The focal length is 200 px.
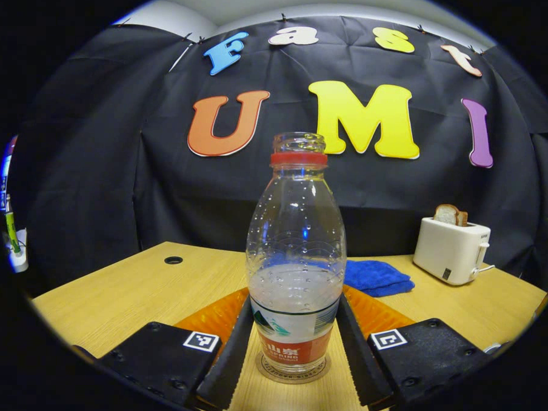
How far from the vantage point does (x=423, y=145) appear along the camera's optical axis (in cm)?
40.2

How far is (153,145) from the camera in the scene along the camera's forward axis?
575 mm

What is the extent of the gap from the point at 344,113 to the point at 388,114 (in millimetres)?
137

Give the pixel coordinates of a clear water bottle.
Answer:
(296, 230)

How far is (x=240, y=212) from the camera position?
547 mm

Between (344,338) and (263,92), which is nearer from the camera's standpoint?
(344,338)

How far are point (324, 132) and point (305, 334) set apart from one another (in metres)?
0.515

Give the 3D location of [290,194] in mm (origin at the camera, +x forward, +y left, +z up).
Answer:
(95, -8, 6)

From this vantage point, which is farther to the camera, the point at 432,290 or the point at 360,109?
the point at 360,109

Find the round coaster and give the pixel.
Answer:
(269, 371)

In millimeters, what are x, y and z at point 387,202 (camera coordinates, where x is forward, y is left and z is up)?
(443, -299, 9)

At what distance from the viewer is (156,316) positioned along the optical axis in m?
0.204

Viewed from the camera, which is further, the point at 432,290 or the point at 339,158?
the point at 339,158

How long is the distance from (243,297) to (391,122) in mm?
577

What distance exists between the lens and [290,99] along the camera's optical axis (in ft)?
1.662

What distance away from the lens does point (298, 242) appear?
9.0cm

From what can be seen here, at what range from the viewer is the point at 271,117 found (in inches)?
20.40

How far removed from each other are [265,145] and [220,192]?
0.201 meters

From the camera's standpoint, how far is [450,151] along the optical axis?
0.374m
